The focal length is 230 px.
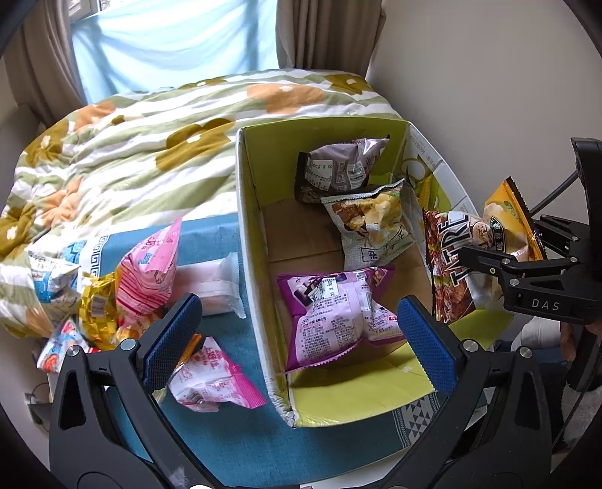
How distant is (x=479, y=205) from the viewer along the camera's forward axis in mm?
676

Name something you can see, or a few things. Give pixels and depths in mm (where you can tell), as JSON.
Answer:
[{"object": "purple bag", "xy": [331, 312]}, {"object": "green cardboard box", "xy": [256, 210]}, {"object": "wall", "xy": [489, 75]}, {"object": "flowered quilt", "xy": [150, 143], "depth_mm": 691}, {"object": "dark brown bag", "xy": [338, 169], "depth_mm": 277}, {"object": "grey-green chip bag", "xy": [372, 225], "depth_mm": 264}]

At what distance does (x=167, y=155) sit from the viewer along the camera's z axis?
26.42 inches

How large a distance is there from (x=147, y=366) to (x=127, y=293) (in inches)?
7.87

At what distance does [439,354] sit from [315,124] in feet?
0.962

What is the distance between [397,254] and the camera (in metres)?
0.293

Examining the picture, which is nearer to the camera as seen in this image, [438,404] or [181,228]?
[438,404]

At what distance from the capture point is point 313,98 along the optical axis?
2.762ft

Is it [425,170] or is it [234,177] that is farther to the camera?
[234,177]

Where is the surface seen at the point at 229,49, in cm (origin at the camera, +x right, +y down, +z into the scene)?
(-42.4, -110.5, 102.7)

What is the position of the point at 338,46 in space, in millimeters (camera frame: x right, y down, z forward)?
(234, -1126, 1058)

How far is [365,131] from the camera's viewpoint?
1.011 feet

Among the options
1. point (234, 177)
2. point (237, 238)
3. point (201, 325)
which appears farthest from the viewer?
point (234, 177)

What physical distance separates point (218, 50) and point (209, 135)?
0.829 m

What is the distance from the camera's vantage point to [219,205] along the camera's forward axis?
0.572m

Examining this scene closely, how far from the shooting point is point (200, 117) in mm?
751

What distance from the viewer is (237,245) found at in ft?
1.097

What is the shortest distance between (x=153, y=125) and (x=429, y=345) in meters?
1.029
